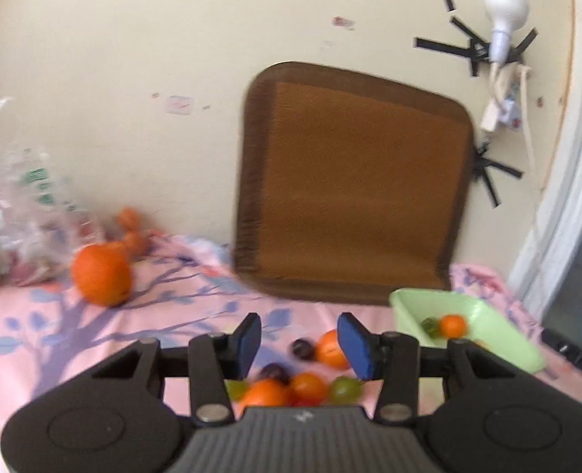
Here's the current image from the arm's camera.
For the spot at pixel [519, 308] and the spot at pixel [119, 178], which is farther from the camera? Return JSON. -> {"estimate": "spot at pixel [519, 308]"}
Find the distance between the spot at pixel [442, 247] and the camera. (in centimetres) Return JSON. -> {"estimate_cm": 51.3}
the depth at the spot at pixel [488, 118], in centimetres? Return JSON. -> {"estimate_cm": 42.9}
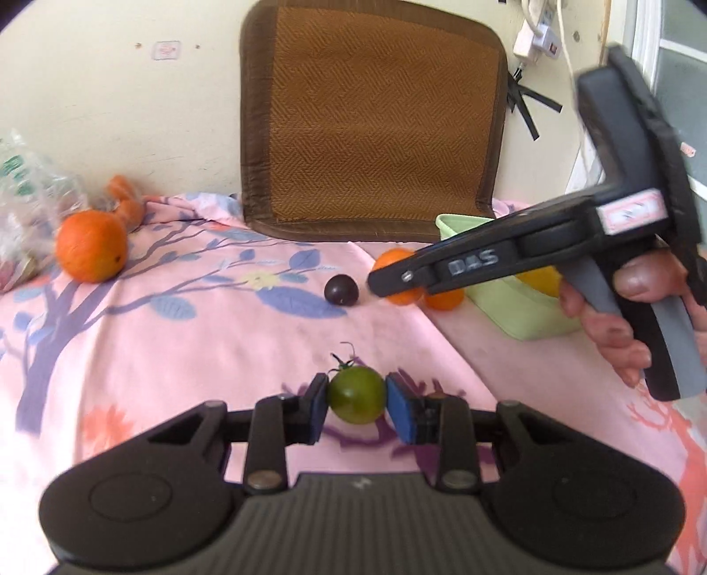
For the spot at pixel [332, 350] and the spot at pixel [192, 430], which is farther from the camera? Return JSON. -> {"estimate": "spot at pixel [332, 350]"}
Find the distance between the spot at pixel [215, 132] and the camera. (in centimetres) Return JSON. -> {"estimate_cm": 33.8}
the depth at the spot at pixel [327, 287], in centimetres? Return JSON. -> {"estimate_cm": 25.3}
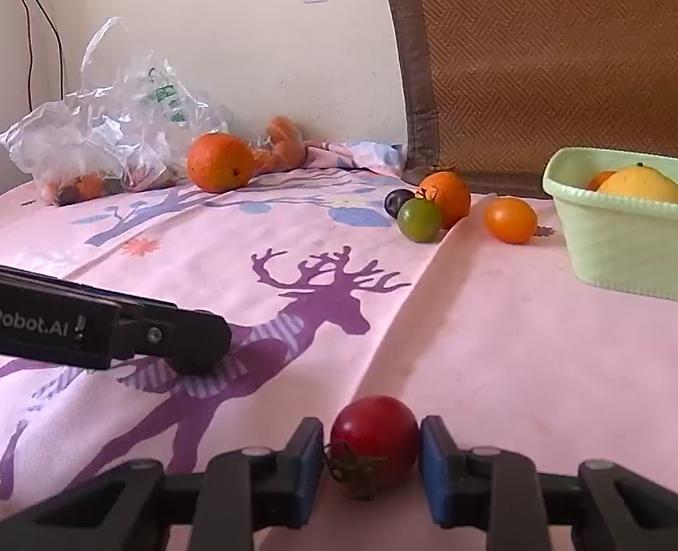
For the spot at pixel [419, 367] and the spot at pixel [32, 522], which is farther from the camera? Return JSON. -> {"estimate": "spot at pixel [419, 367]"}
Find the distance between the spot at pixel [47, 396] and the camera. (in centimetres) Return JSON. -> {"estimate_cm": 20.6}
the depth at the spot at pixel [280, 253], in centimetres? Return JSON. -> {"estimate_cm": 33.4}
